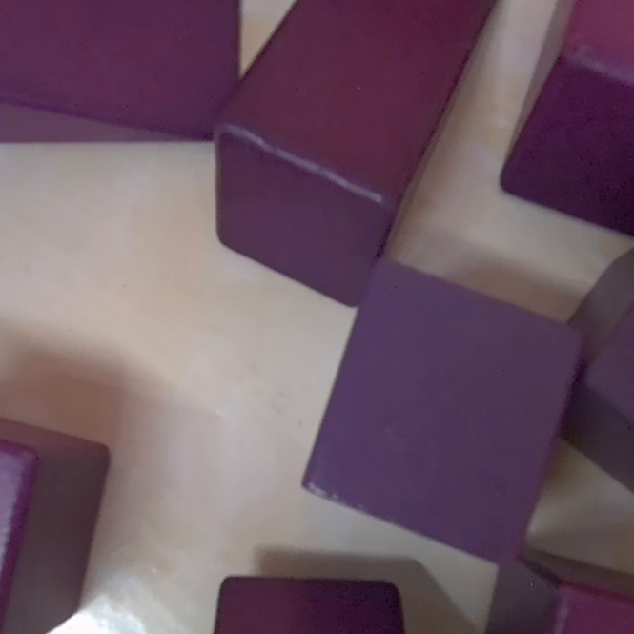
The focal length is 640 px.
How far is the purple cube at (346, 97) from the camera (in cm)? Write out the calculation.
Actual size ≈ 2.9 cm
Endpoints: (258, 57), (434, 137)
Size in the image = √((434 − 258)² + (137 − 57)²) = 193 px
Distance from the camera = focal length × actual size / size in the image = 640 × 2.9 / 193 = 9.6 cm
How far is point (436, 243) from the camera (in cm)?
11.4
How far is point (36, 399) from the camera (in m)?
0.116
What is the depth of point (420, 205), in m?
0.114
